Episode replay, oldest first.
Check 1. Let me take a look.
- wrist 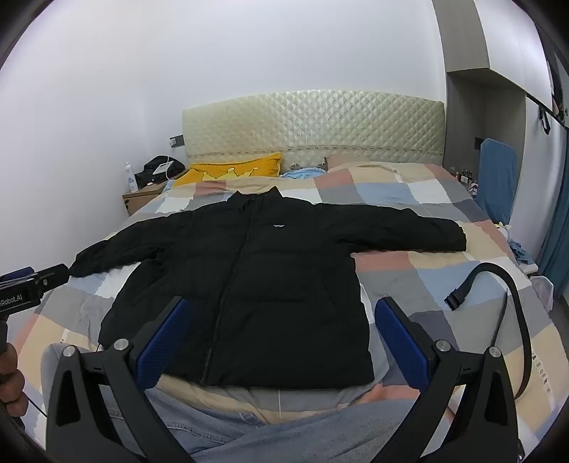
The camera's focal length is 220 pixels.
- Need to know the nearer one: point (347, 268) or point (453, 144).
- point (347, 268)
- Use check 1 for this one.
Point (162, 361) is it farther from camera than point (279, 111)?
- no
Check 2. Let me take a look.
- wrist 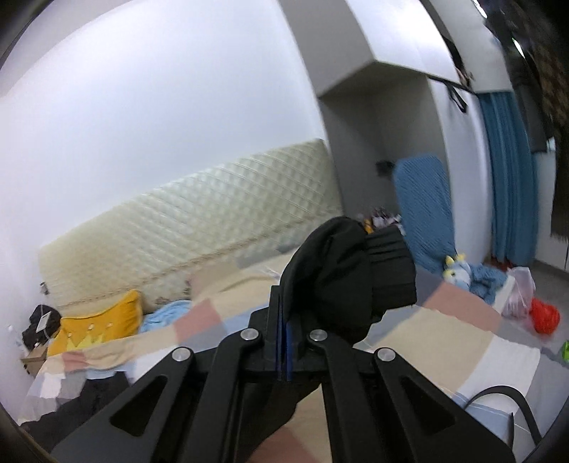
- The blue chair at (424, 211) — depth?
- 70.0 cm
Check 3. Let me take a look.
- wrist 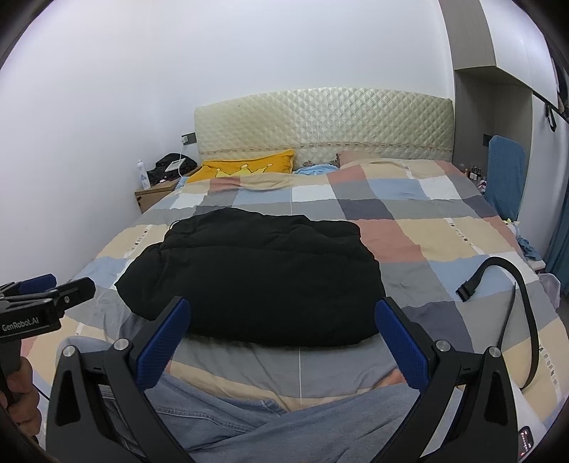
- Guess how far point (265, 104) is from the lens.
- 117.9 cm
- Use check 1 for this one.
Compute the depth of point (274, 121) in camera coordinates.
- 119.5 cm
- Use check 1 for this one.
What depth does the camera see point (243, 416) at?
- 24.5 cm
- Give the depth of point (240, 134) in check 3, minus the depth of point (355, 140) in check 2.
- 27.5 cm
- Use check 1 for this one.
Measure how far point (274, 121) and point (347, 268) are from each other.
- 106.4 cm
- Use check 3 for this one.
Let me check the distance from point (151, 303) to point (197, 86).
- 153.9 cm
